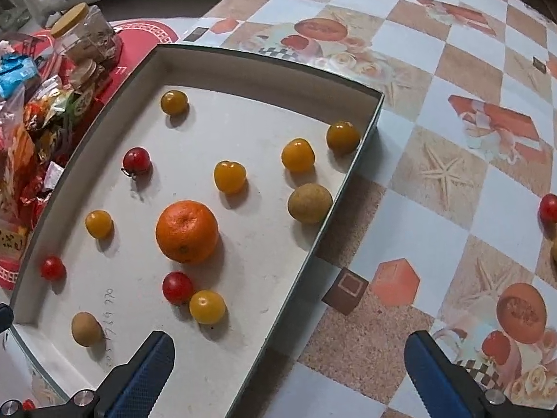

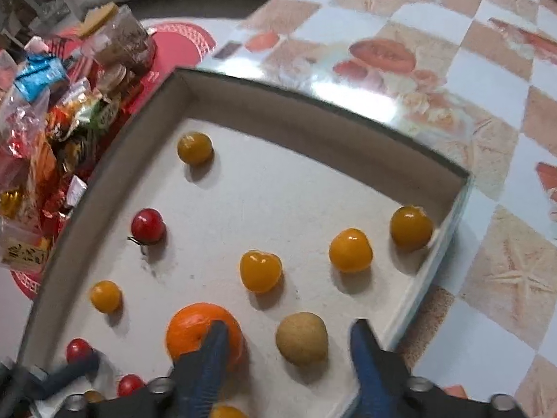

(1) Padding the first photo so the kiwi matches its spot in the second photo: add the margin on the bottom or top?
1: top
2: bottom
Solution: 1: top
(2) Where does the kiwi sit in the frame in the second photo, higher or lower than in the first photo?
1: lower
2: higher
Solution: 1: lower
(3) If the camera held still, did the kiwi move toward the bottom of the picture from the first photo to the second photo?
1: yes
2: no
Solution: 1: yes
